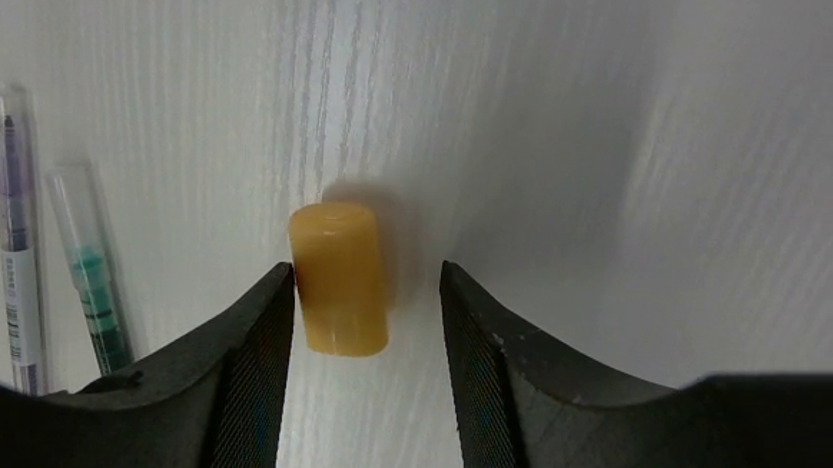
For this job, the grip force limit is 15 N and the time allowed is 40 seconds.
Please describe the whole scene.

A pale, grey-white surface with a faint wood-grain pattern fills most of the view. A short orange-yellow cylinder lies between two black, ridged gripper fingers that reach in from the bottom. At the left edge are two slim pen-like items, one with purple and white parts and the other clear and green.

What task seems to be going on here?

Picking up a small object.

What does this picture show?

Two dark gripper fingers sit on either side of a small orange-yellow cylinder on a pale surface, with two pen-like items at the left.

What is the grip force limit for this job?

The grip force limit is 15 N.

